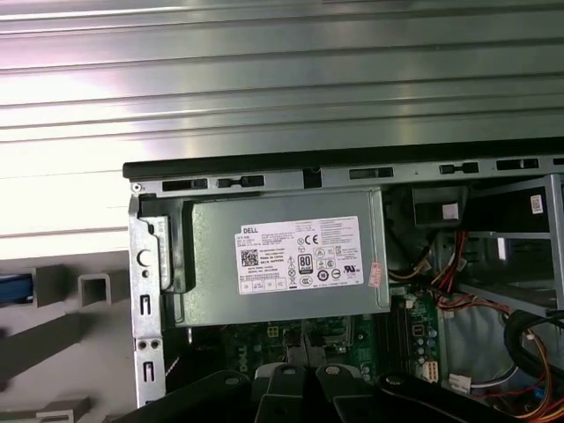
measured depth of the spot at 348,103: 38.2cm
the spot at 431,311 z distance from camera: 35.8cm
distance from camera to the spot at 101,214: 37.2cm
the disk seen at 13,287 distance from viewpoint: 30.5cm
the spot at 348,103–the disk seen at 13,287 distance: 37.1cm
